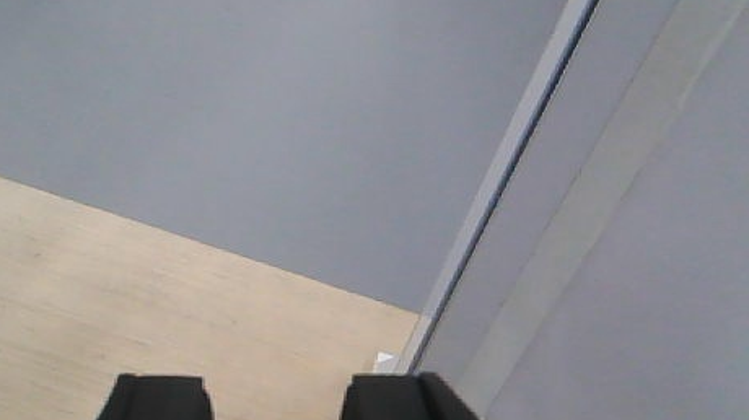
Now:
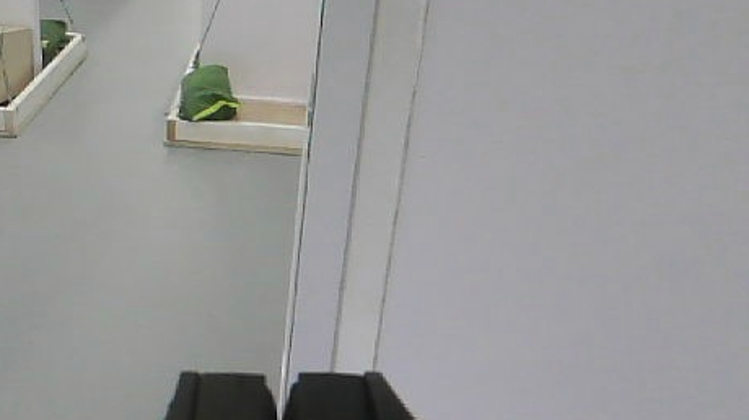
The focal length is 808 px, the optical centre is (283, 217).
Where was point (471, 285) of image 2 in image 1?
[643, 331]
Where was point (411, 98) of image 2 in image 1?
[646, 148]
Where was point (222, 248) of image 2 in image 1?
[390, 57]
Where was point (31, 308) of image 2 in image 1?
[193, 83]
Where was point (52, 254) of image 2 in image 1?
[222, 27]
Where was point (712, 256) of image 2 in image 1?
out of view
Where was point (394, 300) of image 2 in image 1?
[555, 321]
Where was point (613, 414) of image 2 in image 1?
out of view
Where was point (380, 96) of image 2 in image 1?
[611, 139]
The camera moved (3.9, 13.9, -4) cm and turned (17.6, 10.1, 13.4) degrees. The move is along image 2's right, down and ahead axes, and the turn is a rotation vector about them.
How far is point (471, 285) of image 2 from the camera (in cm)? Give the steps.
Match in image 1: (643, 331)
Lens distortion: small
Corrected for the turn = (643, 331) rotated by (-17.6, -10.1, -13.4) degrees = (549, 510)
Parallax in y = 510 - 285 = 225 px
Pixels from centre = 510 - 217 = 293 px
Depth = (focal length · move down - pixels from centre · move ahead) / parallax = (808 · 13.9 - 293 · (-4)) / 225 = (11231.2 - (-1172)) / 225 = 12403.2 / 225 = 55.1 cm
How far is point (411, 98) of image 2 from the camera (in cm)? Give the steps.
Match in image 1: (646, 148)
Lens distortion: small
Corrected for the turn = (646, 148) rotated by (-17.6, -10.1, -13.4) degrees = (492, 331)
Parallax in y = 331 - 98 = 233 px
Pixels from centre = 331 - 217 = 114 px
Depth = (focal length · move down - pixels from centre · move ahead) / parallax = (808 · 13.9 - 114 · (-4)) / 233 = (11231.2 - (-456)) / 233 = 11687.2 / 233 = 50.2 cm
